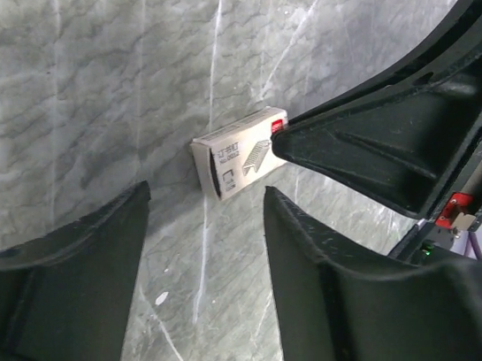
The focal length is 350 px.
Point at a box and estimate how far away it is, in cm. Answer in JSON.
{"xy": [234, 155], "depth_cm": 17.3}
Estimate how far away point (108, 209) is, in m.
0.112
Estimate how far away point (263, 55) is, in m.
0.193
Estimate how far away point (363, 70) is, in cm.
25.7
